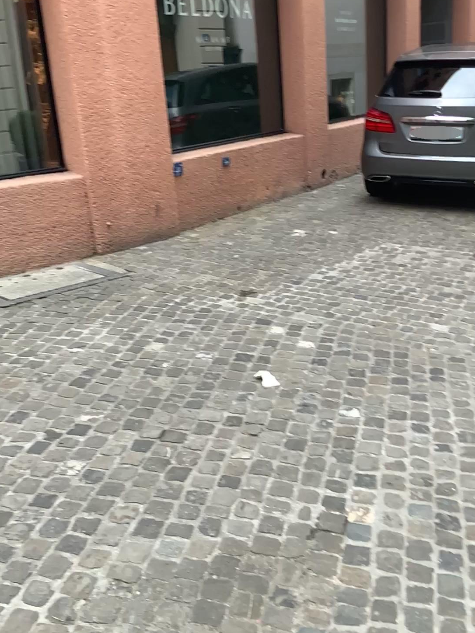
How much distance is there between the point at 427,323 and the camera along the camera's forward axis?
4.17m

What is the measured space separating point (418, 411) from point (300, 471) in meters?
0.75

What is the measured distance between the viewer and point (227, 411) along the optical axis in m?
3.17

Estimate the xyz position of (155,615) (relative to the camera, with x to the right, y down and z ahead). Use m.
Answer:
(-0.24, 0.87, 2.03)

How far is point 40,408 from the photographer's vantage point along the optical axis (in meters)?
3.16

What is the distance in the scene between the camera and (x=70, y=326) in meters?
4.09

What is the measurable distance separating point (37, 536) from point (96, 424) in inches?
29.5

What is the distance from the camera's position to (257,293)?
4.65 m

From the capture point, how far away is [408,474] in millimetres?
2706

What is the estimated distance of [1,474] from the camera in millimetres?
2668

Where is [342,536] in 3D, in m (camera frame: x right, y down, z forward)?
(0.36, 0.75, 2.36)

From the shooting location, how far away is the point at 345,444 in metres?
2.91

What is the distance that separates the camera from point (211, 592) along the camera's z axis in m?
2.11

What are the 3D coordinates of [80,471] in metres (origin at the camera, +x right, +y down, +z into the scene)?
(-0.61, 0.59, 2.71)

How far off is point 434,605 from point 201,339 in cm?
214
